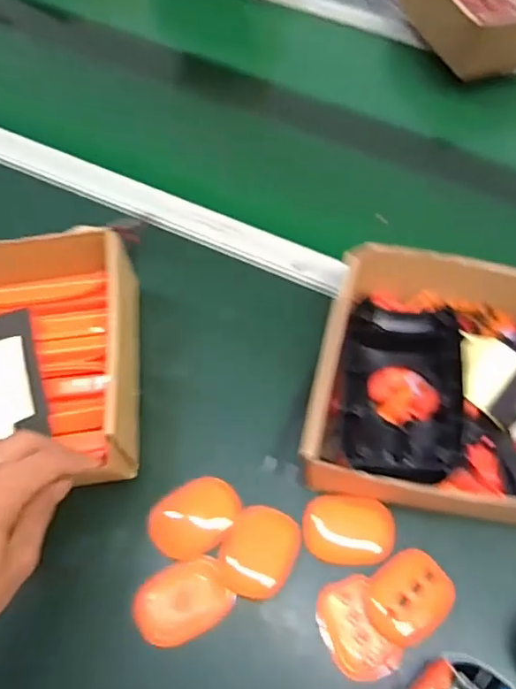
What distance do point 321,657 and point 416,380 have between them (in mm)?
219

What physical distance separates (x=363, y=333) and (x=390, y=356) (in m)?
0.030

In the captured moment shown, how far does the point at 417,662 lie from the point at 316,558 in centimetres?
9.9

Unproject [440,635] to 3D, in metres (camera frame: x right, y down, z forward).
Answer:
(0.130, 0.206, 0.355)

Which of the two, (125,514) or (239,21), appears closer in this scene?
(125,514)

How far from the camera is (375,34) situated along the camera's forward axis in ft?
2.659

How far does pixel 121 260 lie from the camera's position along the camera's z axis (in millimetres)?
468

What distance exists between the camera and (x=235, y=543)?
1.306 feet

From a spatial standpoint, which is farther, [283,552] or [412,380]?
[412,380]

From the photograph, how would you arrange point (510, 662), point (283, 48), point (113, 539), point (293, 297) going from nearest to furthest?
point (510, 662), point (113, 539), point (293, 297), point (283, 48)

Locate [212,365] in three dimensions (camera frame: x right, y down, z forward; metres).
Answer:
(-0.034, 0.021, 0.493)

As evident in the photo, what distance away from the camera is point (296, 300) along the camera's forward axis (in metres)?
0.509

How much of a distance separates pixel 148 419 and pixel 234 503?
106mm

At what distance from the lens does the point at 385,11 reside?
0.792 metres

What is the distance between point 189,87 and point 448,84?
1.667 ft

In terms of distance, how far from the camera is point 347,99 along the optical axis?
893mm

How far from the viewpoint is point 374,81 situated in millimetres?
856

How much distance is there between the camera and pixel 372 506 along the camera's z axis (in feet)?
1.317

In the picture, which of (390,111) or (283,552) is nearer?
(283,552)

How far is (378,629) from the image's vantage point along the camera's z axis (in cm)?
35.7

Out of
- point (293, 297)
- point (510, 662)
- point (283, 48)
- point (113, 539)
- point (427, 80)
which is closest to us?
point (510, 662)

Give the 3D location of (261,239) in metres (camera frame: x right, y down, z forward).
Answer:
(0.011, -0.106, 0.576)

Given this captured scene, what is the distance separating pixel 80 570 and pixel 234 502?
0.122m
